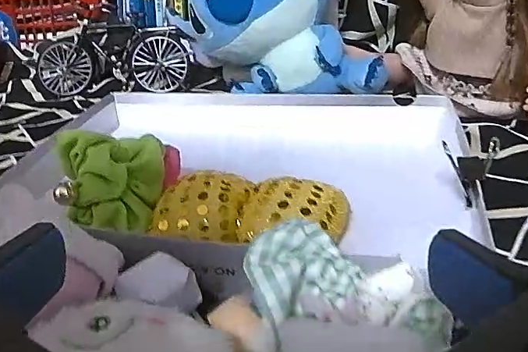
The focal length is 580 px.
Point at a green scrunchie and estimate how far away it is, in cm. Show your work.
Location: (111, 175)
Endpoints: (67, 178), (165, 186)
Apparent size = sqrt((165 - 67)^2 + (186 - 178)^2) = 98 px
Physical size ≈ 6.1 cm
Distance = focal length * physical size / apparent size = 580 * 6.1 / 98 = 36.1 cm
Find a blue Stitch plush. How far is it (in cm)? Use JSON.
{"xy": [267, 7], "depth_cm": 52.3}
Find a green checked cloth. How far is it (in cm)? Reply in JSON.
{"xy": [314, 272], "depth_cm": 20.8}
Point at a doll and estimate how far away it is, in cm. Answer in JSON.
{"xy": [486, 7], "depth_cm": 48.7}
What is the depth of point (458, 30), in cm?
50.6
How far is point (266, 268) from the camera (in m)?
0.215
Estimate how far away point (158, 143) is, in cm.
37.1
